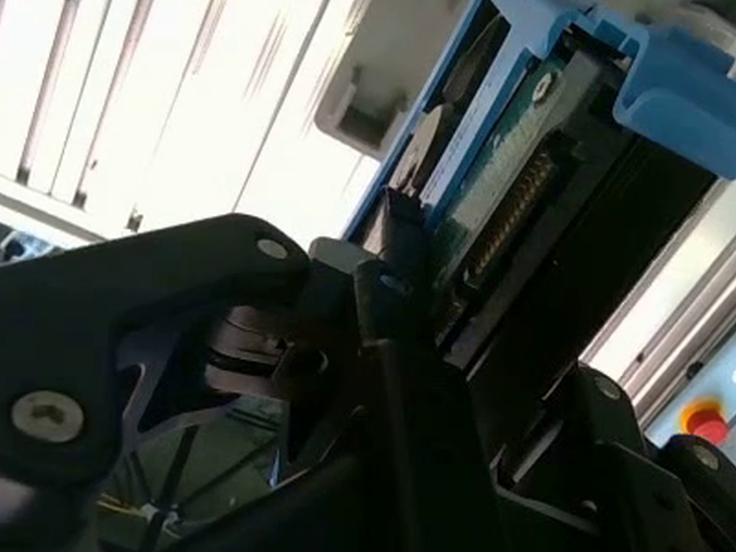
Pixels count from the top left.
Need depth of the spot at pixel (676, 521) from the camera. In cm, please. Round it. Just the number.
9
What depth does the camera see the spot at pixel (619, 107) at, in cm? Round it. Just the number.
10
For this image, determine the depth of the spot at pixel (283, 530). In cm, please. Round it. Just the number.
7
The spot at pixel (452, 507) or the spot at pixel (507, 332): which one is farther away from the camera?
spot at pixel (507, 332)
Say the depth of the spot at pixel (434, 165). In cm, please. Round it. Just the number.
17
